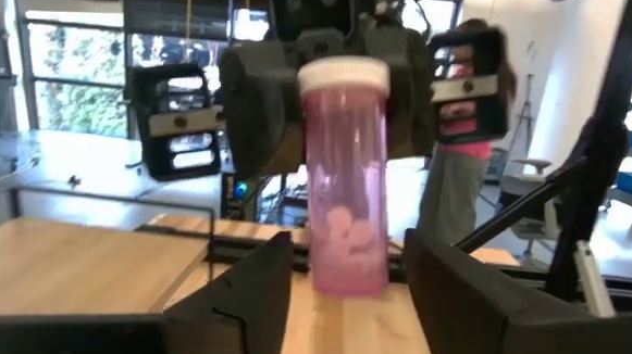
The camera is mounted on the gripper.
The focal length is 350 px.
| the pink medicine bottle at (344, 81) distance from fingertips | 1.9 in. |
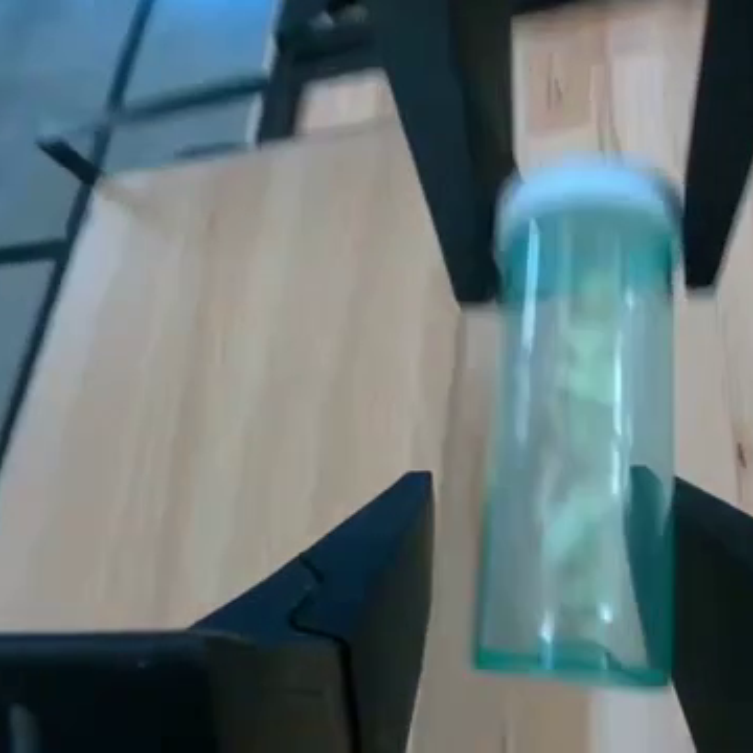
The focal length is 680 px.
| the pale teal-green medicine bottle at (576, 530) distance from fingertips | 1.3 in. |
